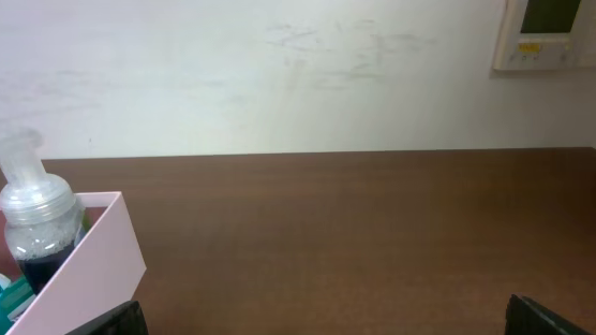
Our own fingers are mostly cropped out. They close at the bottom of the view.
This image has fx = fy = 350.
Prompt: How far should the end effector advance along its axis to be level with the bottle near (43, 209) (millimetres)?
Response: roughly 149 mm

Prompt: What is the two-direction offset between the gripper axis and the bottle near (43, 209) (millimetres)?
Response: left 197 mm / down 44 mm

